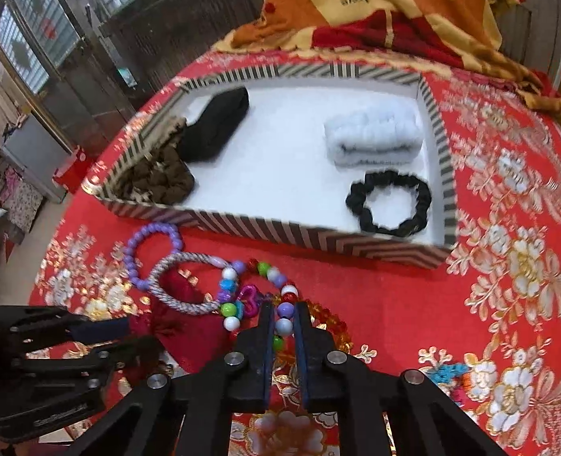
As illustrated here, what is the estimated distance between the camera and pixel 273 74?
28.4 centimetres

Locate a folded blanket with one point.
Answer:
(377, 11)

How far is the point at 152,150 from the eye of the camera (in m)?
0.24

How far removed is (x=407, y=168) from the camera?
0.640 feet

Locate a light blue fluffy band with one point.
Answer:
[372, 132]

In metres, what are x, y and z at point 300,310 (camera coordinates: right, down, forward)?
(0.009, 0.037, 0.108)

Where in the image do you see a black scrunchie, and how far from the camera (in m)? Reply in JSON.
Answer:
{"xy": [389, 205], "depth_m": 0.181}

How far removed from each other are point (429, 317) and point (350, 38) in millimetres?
446

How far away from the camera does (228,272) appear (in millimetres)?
166

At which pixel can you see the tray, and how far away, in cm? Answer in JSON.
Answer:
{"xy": [316, 237], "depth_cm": 15.5}

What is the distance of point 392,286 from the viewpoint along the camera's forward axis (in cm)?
15.4

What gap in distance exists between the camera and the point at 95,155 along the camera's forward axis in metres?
1.77

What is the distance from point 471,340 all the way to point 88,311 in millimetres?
343

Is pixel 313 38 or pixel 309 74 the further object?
pixel 313 38

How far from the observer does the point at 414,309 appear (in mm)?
143

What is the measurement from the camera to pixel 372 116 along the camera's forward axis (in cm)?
18.9

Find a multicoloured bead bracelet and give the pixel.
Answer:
(259, 290)

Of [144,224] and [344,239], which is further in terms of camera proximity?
[144,224]

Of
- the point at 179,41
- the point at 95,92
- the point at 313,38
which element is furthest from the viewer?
the point at 95,92

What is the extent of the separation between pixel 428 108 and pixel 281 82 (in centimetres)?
18.6

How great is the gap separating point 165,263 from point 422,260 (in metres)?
0.19

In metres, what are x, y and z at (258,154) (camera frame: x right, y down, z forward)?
(-0.022, -0.072, 0.238)
